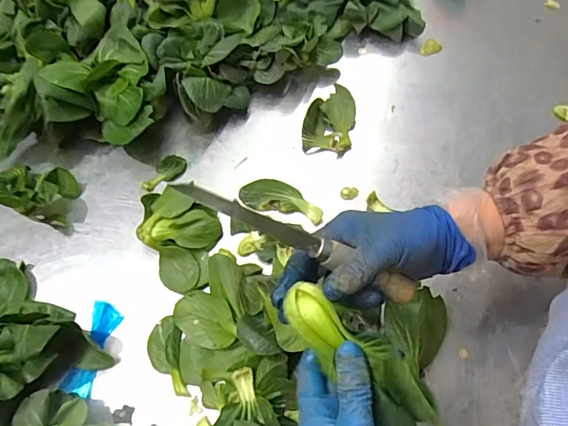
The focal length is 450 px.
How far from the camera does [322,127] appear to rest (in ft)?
1.884

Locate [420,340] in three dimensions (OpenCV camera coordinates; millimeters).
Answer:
(131, 122, 436)

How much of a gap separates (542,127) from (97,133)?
0.570 metres

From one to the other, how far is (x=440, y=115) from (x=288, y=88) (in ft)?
0.663

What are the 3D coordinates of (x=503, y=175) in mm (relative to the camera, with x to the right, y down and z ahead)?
(174, -30, 359)

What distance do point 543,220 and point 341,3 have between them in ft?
1.395

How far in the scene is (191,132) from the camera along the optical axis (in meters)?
0.589

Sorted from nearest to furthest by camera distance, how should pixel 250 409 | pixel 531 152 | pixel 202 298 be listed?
pixel 531 152, pixel 250 409, pixel 202 298

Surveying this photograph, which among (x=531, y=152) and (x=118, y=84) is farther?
(x=118, y=84)

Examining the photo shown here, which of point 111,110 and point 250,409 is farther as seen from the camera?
point 111,110

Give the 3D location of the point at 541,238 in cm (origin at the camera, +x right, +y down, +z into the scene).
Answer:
(19.1, 1.9, 33.6)

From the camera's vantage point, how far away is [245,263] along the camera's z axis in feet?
1.653

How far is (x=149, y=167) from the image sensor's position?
1.866 ft

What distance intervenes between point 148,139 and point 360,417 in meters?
0.460

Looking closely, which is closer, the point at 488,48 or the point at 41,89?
the point at 41,89

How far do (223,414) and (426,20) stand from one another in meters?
0.563

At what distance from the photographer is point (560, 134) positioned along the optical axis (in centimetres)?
36.3

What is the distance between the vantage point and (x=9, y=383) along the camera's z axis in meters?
0.411

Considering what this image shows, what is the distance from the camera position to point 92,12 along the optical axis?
573 mm

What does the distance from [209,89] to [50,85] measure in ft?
0.585

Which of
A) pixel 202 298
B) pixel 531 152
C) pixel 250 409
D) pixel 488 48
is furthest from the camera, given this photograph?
pixel 488 48

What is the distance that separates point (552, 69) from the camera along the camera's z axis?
0.596 meters

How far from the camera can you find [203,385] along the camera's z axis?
1.478 ft
